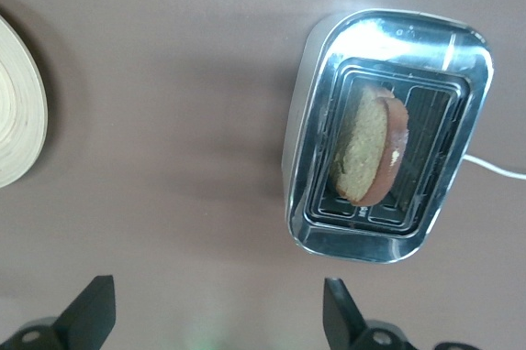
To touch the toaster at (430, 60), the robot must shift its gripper 6.7 in to the right, 5.0 in up and 6.0 in forward.
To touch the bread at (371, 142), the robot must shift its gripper 4.6 in to the right, 2.2 in up and 5.6 in forward.
